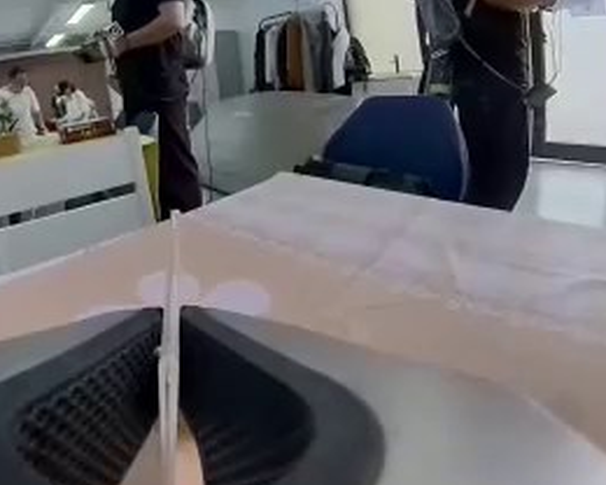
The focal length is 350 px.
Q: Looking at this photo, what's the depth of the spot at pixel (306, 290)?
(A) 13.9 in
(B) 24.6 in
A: A
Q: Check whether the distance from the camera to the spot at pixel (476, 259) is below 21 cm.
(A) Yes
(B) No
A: B
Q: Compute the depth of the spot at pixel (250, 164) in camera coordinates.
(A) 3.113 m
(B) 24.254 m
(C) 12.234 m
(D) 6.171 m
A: A
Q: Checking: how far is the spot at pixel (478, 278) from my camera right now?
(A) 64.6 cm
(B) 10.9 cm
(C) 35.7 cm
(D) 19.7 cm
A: C
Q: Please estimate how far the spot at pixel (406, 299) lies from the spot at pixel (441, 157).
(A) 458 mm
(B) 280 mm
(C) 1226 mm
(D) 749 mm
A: D
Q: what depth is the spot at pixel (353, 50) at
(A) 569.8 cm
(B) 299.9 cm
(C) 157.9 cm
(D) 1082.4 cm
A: B
